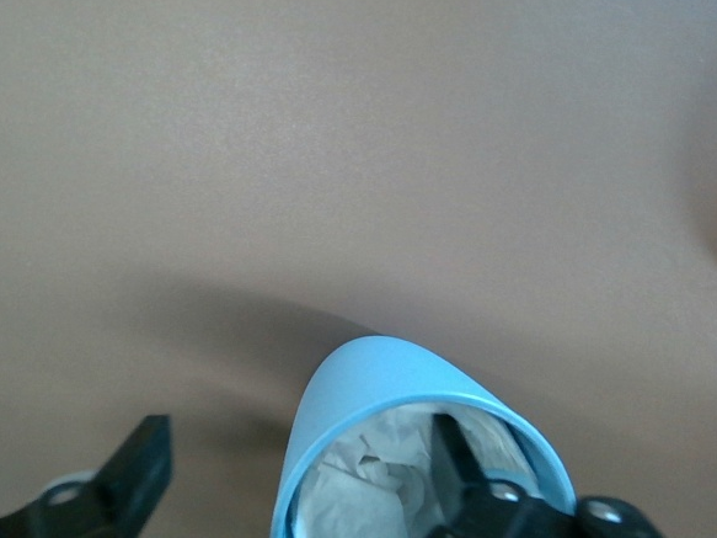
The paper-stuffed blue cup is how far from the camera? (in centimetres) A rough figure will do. 16 cm
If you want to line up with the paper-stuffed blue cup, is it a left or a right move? right
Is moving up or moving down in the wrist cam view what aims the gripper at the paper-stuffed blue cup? up
